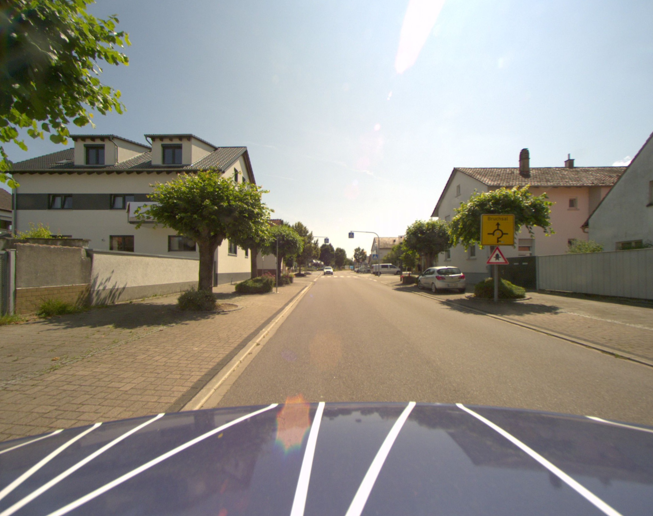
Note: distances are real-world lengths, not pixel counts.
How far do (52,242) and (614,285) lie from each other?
67.9 ft

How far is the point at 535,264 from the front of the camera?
1437 centimetres

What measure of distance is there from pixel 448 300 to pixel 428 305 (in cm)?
195

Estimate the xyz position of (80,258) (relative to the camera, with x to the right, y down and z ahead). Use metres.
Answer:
(-7.43, 0.01, 7.96)

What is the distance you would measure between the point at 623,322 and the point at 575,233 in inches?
558

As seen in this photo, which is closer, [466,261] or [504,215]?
[504,215]

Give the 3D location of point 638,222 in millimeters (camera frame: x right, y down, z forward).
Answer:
(13616, -1525, 11990)

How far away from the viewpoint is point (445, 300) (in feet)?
41.2

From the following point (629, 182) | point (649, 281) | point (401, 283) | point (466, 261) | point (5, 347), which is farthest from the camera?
point (401, 283)

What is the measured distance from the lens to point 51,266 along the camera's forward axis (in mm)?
7009

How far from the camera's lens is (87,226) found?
1790cm

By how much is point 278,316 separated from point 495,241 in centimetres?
895

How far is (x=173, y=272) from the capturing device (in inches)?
493

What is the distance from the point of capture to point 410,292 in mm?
16636

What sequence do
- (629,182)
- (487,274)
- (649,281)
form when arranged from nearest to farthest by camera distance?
(649,281) < (629,182) < (487,274)

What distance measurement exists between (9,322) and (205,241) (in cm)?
485

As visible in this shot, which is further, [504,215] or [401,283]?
[401,283]

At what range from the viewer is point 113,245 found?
717 inches

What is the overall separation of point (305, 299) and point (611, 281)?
12.4 metres

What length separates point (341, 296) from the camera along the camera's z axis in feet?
44.8

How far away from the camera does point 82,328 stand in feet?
20.5

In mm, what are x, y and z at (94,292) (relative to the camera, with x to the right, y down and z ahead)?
(-7370, 1098, 8333)

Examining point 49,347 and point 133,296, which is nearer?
point 49,347
